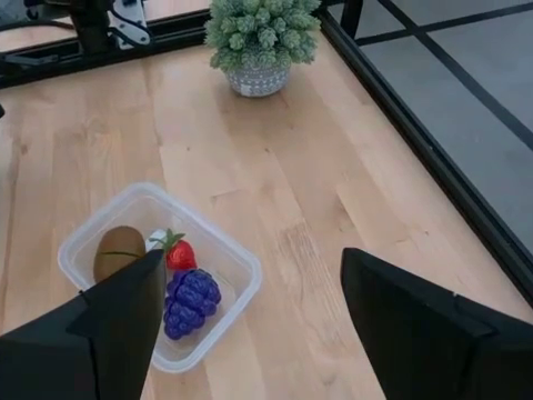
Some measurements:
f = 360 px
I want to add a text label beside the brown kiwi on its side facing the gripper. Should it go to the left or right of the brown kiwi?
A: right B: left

A

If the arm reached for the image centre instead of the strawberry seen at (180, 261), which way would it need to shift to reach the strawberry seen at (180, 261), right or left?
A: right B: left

B

